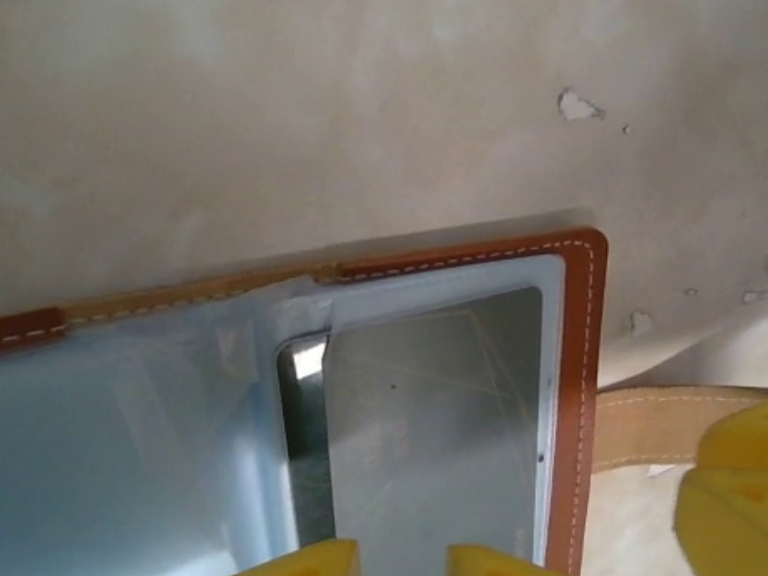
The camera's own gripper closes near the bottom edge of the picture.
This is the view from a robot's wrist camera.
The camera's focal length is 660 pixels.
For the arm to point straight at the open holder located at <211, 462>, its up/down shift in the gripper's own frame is 6 millimetres up.
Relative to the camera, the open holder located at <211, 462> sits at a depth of 108 millimetres.
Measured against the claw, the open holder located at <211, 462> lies left.
